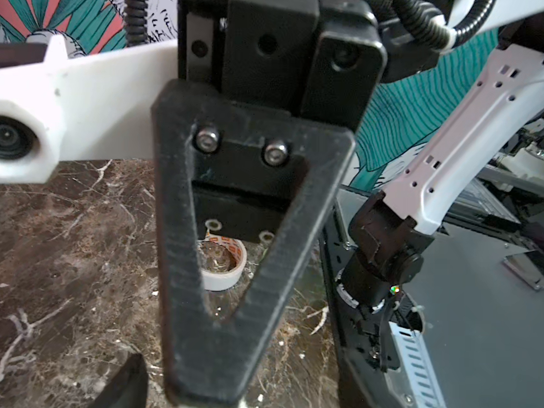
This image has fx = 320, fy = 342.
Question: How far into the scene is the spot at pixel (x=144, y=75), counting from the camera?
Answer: 116 millimeters

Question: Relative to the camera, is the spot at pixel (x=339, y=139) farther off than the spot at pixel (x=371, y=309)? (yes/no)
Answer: no

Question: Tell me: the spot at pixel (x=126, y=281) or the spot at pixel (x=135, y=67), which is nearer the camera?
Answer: the spot at pixel (x=135, y=67)

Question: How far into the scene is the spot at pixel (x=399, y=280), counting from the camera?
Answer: 421 millimeters

